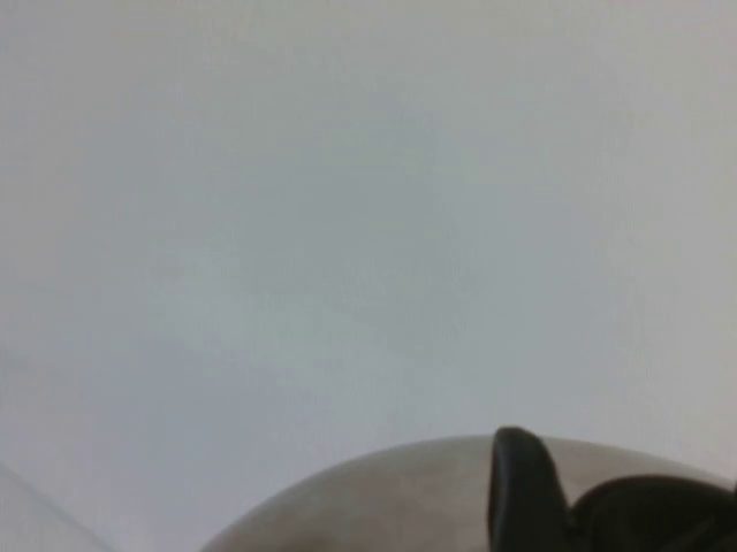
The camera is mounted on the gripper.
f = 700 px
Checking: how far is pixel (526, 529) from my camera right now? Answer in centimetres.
The depth is 8.4 centimetres.
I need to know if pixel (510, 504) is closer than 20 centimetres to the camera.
yes
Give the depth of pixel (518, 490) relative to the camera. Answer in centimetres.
The camera is 9.3 centimetres from pixel (518, 490).
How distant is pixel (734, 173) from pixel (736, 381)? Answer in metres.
Roughly 0.081 metres in a straight line.
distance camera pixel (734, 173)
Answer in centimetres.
About 26.7 centimetres from the camera.
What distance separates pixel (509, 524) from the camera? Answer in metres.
Roughly 0.086 metres from the viewpoint.
